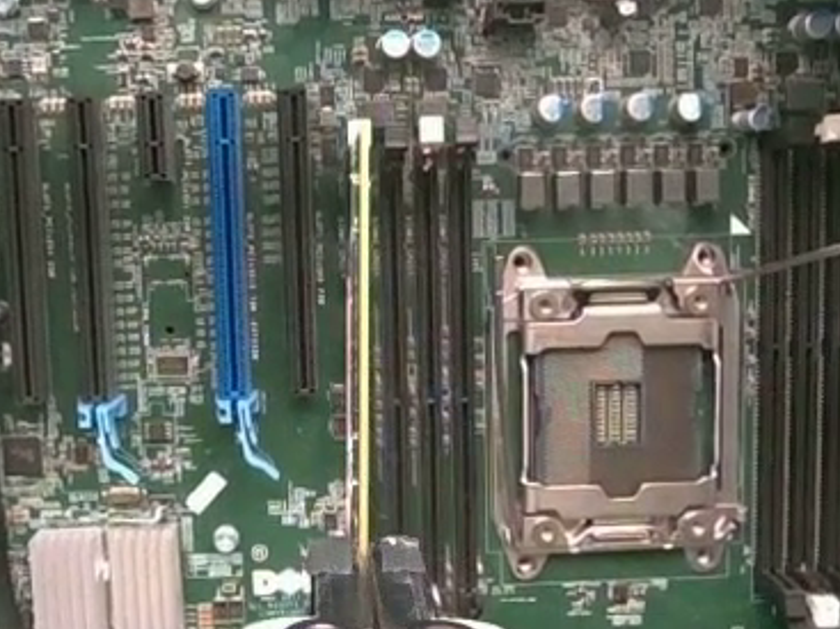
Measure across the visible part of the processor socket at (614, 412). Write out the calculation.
True size ≈ 8.4 cm
Edge pixels: (613, 281), (616, 551)
Apparent size = √((616 − 613)² + (551 − 281)²) = 270 px
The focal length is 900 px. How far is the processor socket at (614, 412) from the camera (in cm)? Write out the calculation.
Distance from the camera = focal length × true size / apparent size = 900 × 8.4 / 270 = 28.0 cm
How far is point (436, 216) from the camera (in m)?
0.27
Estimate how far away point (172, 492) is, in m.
0.28
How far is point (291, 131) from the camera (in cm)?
26.4
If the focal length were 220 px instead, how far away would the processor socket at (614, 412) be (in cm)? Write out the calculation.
Distance from the camera = focal length × true size / apparent size = 220 × 8.4 / 270 = 6.8 cm
